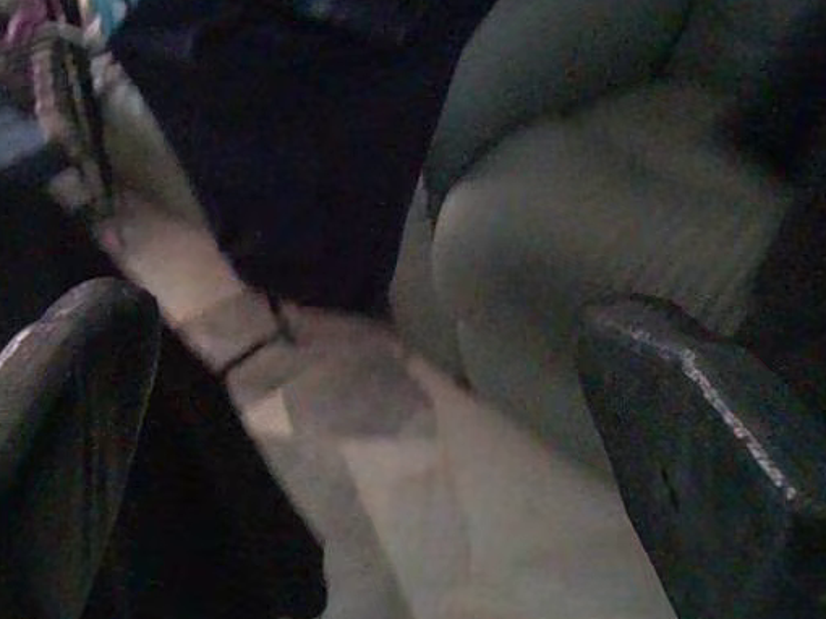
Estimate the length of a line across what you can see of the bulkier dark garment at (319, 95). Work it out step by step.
Real size ≈ 27.3 cm
Opposite edges: (126, 19), (429, 138)
Apparent size = √((429 − 126)² + (138 − 19)²) = 326 px
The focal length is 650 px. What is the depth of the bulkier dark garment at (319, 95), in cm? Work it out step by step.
Depth = focal length × real size / apparent size = 650 × 27.3 / 326 = 54.4 cm
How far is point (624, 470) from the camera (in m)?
0.086
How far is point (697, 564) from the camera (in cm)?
7.0
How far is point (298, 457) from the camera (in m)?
0.935
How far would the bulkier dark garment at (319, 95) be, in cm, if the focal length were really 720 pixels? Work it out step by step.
Depth = focal length × real size / apparent size = 720 × 27.3 / 326 = 60.3 cm
